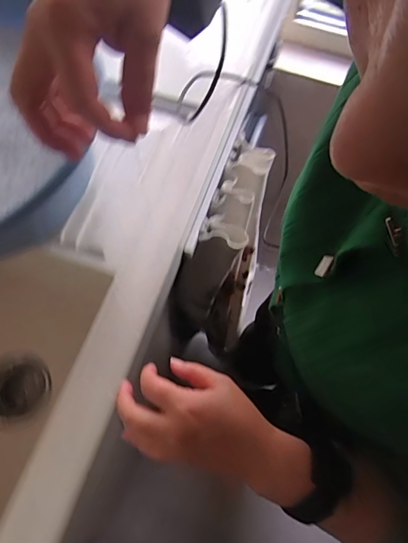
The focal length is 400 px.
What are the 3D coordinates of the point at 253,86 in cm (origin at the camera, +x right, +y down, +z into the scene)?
(7.7, -28.6, 62.0)

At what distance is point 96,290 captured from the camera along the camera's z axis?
728 millimetres

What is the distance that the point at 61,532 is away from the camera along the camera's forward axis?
0.380m

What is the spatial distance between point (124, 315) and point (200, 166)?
0.734ft

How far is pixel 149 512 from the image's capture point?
1.994 metres

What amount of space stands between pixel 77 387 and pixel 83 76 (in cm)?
32.1

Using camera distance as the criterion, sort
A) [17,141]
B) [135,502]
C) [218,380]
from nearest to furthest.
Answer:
[218,380] < [17,141] < [135,502]

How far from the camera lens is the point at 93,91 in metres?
0.220

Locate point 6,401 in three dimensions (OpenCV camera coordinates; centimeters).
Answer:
(-32.9, 21.7, 67.0)

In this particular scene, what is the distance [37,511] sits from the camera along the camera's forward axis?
15.27 inches

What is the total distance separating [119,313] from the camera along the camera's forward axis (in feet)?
1.517

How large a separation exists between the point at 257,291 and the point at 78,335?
666mm

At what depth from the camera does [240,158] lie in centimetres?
58.9

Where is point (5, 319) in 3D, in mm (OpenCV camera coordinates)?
(-333, 80, 675)

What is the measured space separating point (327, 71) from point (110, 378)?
3.080 ft

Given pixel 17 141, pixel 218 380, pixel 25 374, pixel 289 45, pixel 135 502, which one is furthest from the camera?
pixel 135 502

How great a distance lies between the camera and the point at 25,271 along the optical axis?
66.9 cm

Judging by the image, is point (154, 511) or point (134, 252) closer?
point (134, 252)

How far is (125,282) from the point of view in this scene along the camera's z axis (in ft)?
1.574

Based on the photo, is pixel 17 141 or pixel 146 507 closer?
pixel 17 141

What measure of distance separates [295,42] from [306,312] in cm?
92.3

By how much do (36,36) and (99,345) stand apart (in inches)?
12.57

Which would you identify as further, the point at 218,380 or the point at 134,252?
the point at 134,252
